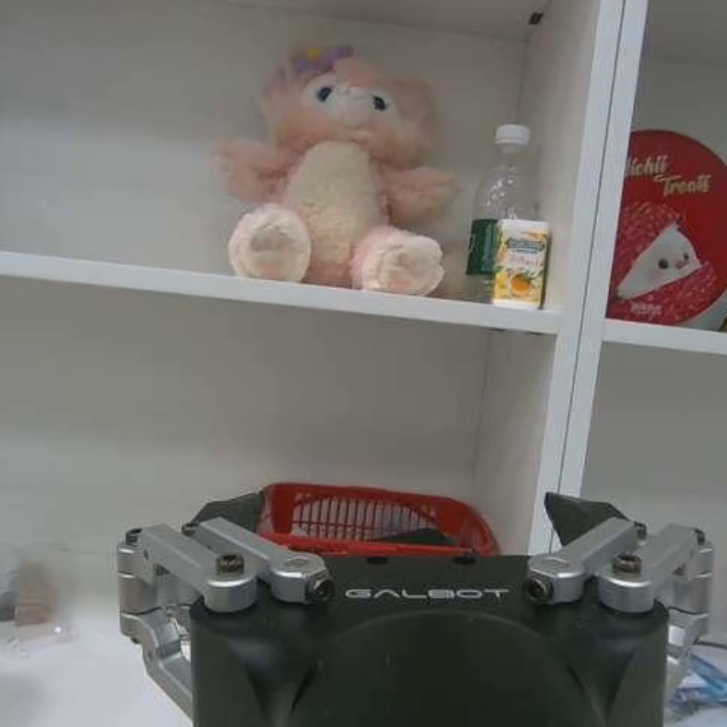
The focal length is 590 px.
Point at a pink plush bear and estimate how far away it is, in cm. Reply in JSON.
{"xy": [340, 180], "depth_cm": 58.4}
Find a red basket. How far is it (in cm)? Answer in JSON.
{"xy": [315, 518], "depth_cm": 72.6}
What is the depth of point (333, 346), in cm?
72.0
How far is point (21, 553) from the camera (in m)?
0.682
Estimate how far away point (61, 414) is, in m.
0.713
